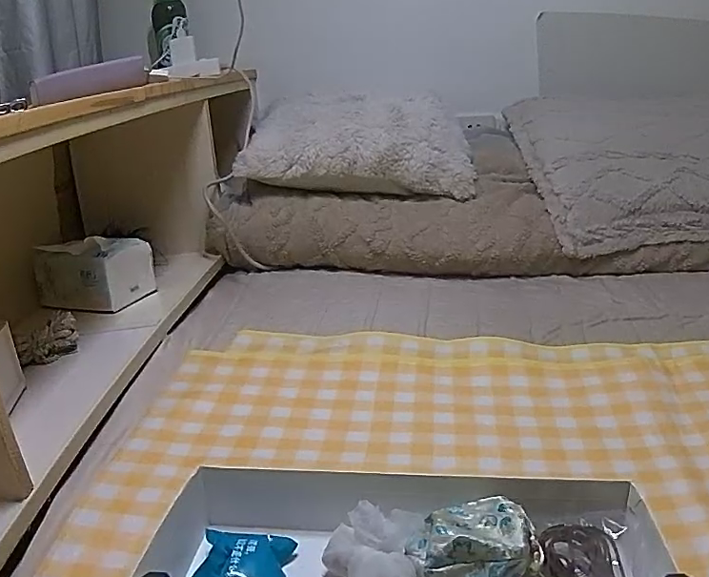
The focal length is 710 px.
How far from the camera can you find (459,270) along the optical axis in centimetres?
105.8

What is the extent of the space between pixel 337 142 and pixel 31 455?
698 mm

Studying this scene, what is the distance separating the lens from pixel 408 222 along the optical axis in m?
1.08

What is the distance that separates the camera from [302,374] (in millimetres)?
749

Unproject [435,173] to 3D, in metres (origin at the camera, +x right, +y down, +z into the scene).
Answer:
(0.126, -0.184, 1.114)

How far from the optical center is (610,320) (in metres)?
0.88

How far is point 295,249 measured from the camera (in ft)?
3.58

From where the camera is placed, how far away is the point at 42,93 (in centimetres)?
80.0

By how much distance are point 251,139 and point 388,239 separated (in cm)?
29.5

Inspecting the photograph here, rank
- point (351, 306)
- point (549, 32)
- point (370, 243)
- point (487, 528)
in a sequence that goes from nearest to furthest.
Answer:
point (487, 528), point (351, 306), point (370, 243), point (549, 32)

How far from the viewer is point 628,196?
3.450ft

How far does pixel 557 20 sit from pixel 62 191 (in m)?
0.97

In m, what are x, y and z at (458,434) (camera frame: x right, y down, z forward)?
(0.094, 0.132, 0.630)

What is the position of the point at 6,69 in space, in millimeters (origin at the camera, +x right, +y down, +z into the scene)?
(-586, -389, 1062)

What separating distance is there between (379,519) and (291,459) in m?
0.18

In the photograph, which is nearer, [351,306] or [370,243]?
[351,306]

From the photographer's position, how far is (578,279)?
103.5 cm

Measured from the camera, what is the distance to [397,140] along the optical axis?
1.11m

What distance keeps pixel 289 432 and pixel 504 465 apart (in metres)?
0.20

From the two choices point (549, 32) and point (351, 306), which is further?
point (549, 32)

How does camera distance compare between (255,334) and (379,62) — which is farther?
(379,62)

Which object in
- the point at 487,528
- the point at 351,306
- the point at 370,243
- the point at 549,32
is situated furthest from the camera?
the point at 549,32

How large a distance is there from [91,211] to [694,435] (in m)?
0.97
